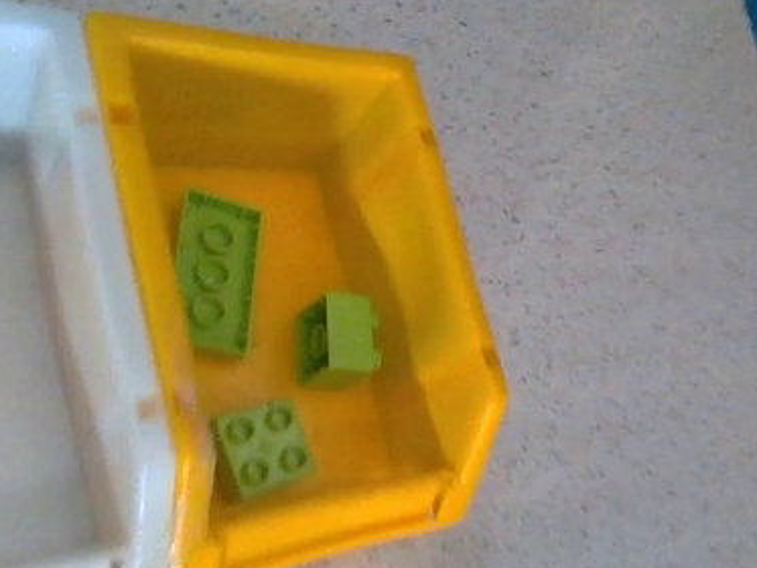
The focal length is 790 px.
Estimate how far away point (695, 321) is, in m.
0.487
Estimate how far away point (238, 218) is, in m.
0.319
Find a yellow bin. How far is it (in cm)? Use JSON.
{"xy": [307, 134], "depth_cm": 32.3}
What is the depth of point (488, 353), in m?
0.290
